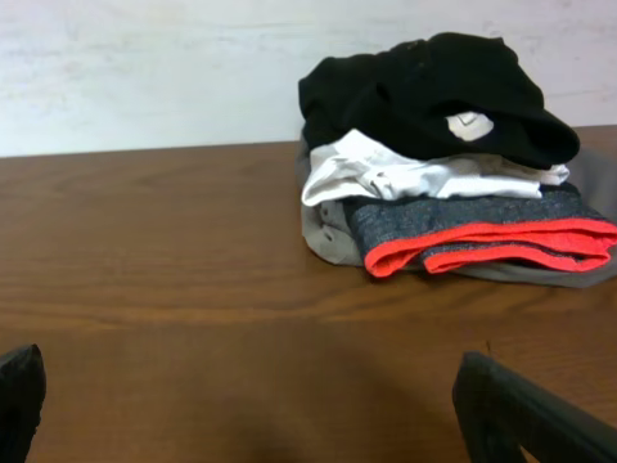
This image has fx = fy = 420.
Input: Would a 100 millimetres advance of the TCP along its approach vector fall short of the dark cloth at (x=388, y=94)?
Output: Yep
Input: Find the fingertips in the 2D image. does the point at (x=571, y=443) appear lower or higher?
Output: In the 2D image, the point at (x=571, y=443) appears lower than the fingertips.
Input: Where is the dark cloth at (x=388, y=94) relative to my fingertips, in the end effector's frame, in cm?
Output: The TCP reaches the dark cloth at (x=388, y=94) after a tool-frame translation of 10.4 centimetres right, 3.3 centimetres up and 26.0 centimetres forward.
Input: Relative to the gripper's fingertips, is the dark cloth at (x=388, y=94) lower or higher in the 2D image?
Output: The dark cloth at (x=388, y=94) is higher in the 2D image.
